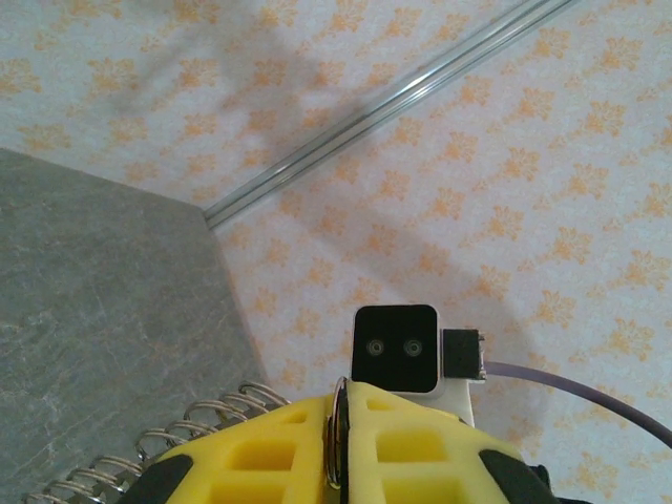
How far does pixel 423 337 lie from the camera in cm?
19.3

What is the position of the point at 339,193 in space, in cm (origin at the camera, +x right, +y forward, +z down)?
(1.6, 73.5, -10.5)

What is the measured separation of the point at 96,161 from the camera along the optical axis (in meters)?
0.565

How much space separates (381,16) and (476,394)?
0.547m

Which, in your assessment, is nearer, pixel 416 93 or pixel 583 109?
pixel 583 109

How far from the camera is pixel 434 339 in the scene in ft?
0.626

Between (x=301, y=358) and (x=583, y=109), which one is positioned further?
(x=301, y=358)

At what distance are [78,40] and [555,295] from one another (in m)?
0.660

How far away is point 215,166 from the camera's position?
27.34 inches

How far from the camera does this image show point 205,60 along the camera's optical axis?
0.490m

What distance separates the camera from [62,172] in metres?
0.538

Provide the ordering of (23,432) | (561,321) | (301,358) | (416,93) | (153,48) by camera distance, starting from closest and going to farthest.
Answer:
(23,432) → (153,48) → (561,321) → (416,93) → (301,358)

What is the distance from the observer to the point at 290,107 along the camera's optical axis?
24.88 inches

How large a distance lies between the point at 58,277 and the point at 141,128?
21.9 centimetres

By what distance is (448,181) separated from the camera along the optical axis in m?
0.663

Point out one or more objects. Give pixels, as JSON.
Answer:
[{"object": "keyring", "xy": [194, 431]}]

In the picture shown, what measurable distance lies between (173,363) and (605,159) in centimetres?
66.2

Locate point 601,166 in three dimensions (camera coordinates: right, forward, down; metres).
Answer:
(0.383, 0.581, -0.123)
